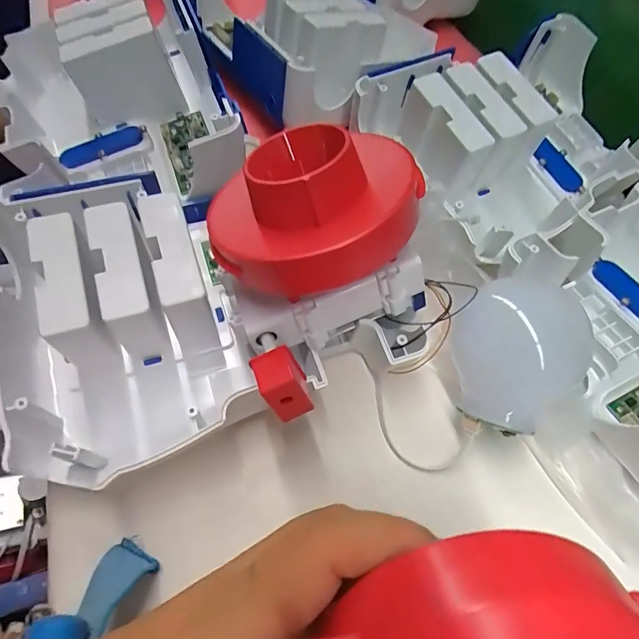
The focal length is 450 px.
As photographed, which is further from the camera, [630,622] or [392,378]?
[392,378]

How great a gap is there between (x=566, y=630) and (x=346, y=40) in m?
0.317

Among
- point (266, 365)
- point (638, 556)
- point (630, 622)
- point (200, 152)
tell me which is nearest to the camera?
point (630, 622)

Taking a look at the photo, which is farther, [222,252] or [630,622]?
[222,252]

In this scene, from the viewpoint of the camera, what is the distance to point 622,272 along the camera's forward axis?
257 millimetres

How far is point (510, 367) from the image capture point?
0.202m

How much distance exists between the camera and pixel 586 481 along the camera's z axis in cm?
21.2

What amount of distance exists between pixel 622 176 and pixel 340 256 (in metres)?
0.209

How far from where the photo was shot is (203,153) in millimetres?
248

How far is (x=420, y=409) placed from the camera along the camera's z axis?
22.7cm

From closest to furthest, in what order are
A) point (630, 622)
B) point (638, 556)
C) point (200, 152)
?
point (630, 622), point (638, 556), point (200, 152)

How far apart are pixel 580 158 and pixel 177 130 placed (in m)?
0.276

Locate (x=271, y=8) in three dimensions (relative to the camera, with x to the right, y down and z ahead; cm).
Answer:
(-3.3, -21.6, 31.6)

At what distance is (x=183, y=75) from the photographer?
407 mm

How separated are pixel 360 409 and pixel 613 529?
12.7cm

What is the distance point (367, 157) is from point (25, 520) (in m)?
0.386

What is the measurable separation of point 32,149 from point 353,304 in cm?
21.4

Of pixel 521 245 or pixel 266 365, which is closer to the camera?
pixel 266 365

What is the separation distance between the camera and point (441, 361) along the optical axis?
0.242 metres

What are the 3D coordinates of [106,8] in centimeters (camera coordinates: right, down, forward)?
(-13.6, -19.8, 28.9)

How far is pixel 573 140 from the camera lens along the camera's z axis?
0.317 metres

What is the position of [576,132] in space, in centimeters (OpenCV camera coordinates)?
(18.2, -13.3, 32.2)

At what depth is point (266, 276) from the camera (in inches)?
6.60
